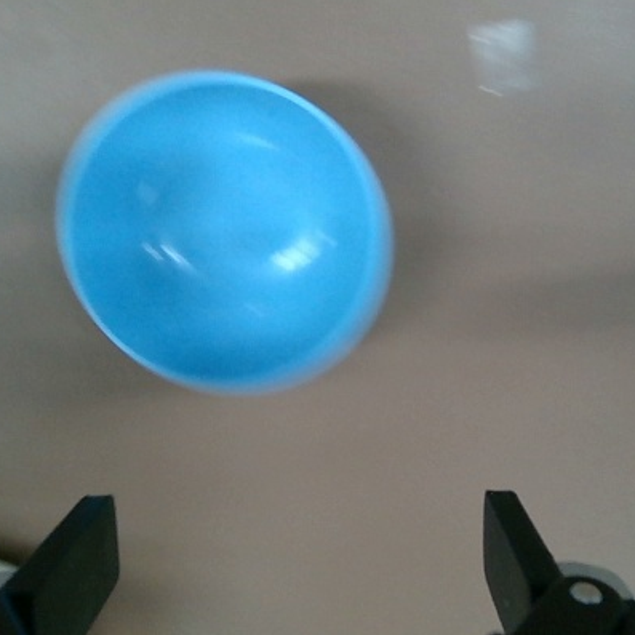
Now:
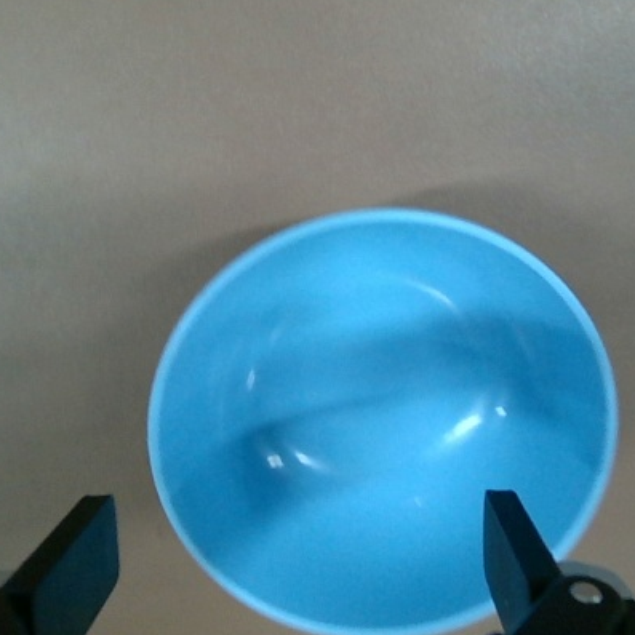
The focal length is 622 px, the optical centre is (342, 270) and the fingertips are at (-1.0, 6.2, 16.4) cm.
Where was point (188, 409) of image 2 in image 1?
[99, 219]
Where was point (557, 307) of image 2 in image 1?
[351, 172]
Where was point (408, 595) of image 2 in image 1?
[239, 364]
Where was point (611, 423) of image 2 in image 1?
[373, 251]
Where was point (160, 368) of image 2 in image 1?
[72, 168]
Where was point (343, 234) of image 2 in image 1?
[220, 92]
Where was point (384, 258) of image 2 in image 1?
[250, 121]
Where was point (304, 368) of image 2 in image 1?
[189, 200]
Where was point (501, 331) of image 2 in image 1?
[319, 188]
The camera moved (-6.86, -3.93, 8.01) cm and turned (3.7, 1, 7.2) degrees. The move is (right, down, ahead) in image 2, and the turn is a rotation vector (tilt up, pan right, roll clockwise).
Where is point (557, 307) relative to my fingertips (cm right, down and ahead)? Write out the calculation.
Match in image 1: (351, 172)
Lens distortion: small
Without the rotation = (351, 172) rotated by (-3.7, -1, -7.2) degrees = (330, 213)
Parallax in x = 330 - 557 = -227 px
Pixels from centre = 330 - 342 = -12 px
Depth = (focal length * move right - pixels from centre * move ahead) / parallax = (622 * (-6.86) - (-12) * 8.01) / (-227) = (-4266.92 - (-96.12)) / (-227) = -4170.8 / (-227) = 18.4 cm
Right of the camera = (x - centre x) * depth / focal length = (557 - 342) * 18.4 / 622 = 6.4 cm
Down from the camera = (y - centre y) * depth / focal length = (307 - 270) * 18.4 / 622 = 1.1 cm
Offset = (right, down, depth) - fingertips = (6.4, 1.1, 18.4) - (-1.0, 6.2, 16.4) = (7.4, -5.1, 2.0) cm
Between the fingers? no
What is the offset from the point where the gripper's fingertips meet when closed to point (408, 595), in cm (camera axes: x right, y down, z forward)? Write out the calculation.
Match in image 1: (239, 364)
Lens distortion: small
Without the rotation = (239, 364) rotated by (-3.7, -1, -7.2) degrees = (242, 419)
Parallax in y = 419 - 595 = -176 px
Pixels from centre = 419 - 270 = 149 px
Depth = (focal length * move down - pixels from centre * move ahead) / parallax = (622 * (-3.93) - 149 * 8.01) / (-176) = (-2444.46 - 1193.49) / (-176) = -3637.95 / (-176) = 20.7 cm
Right of the camera = (x - centre x) * depth / focal length = (408 - 342) * 20.7 / 622 = 2.2 cm
Down from the camera = (y - centre y) * depth / focal length = (595 - 270) * 20.7 / 622 = 10.8 cm
Offset = (right, down, depth) - fingertips = (2.2, 10.8, 20.7) - (-1.0, 6.2, 16.4) = (3.2, 4.6, 4.3) cm
Between the fingers? no
